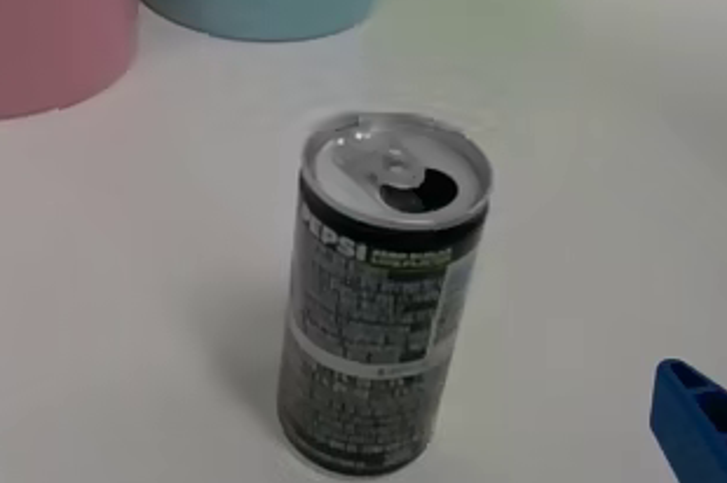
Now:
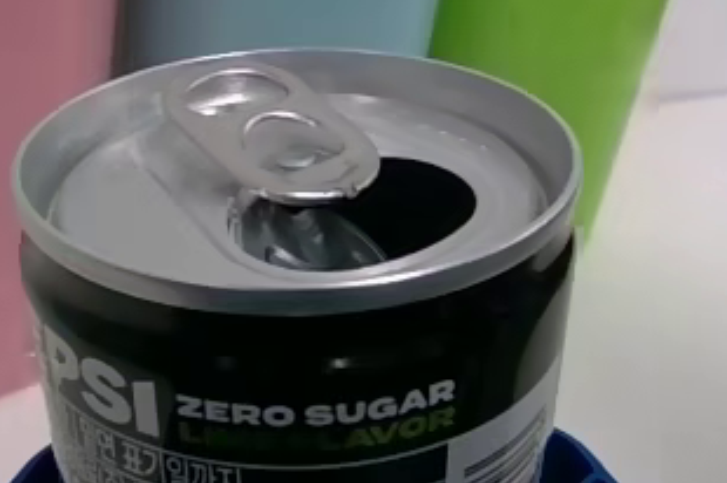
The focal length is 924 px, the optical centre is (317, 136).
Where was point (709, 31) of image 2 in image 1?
out of view
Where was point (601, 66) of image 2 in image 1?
out of view
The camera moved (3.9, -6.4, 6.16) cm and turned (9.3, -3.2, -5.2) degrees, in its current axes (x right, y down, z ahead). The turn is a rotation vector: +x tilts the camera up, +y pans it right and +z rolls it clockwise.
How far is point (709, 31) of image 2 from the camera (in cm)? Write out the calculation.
Same point in image 1: out of view, so can't triangulate
Estimated depth ~ 81.3 cm
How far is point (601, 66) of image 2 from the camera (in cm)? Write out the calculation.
Same point in image 1: out of view, so can't triangulate
Estimated depth ~ 50.1 cm
